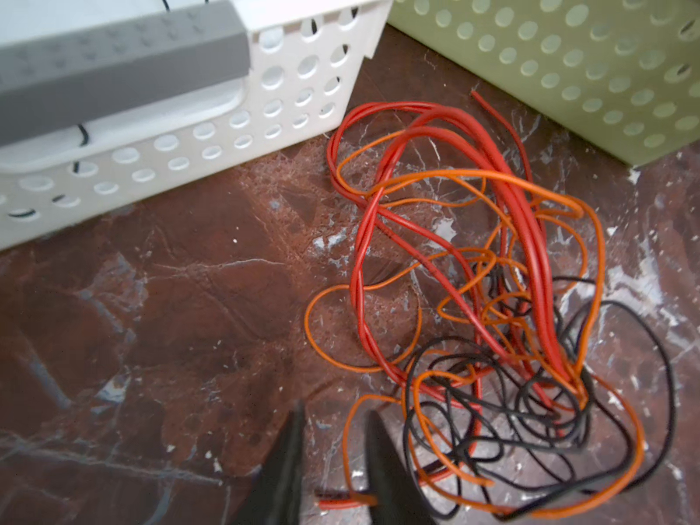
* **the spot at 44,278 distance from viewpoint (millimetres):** 122
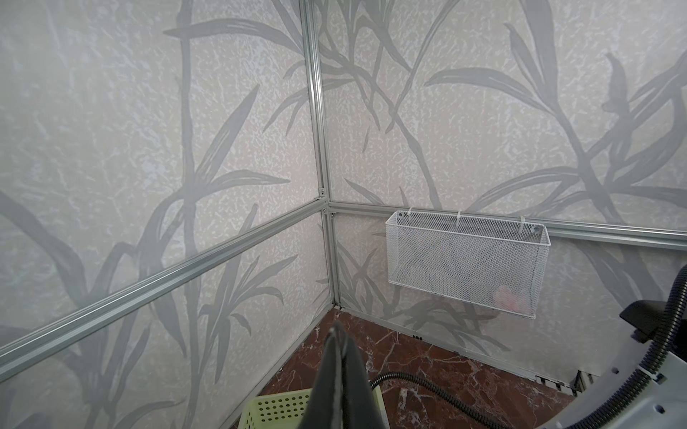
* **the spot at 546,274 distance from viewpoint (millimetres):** 588
